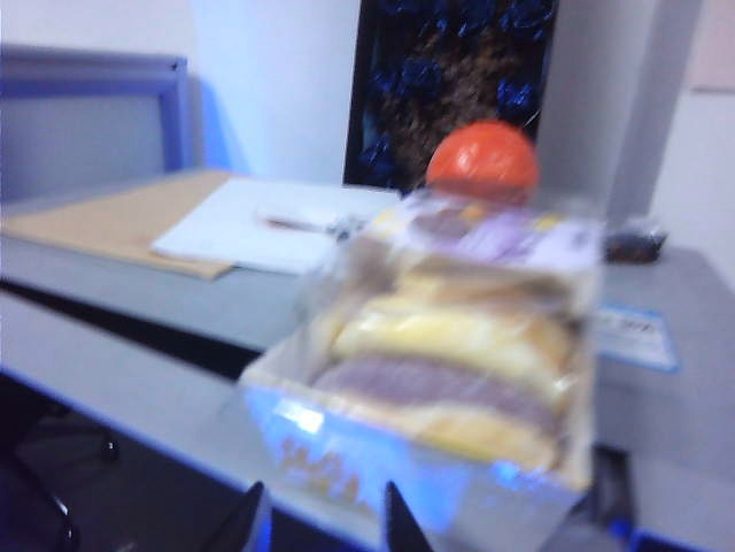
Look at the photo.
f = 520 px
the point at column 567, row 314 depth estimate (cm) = 14.8
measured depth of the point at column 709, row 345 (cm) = 23.5
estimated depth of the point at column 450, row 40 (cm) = 60.8
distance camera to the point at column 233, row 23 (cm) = 75.3
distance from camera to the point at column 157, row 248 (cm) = 27.5
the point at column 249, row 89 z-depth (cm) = 77.9
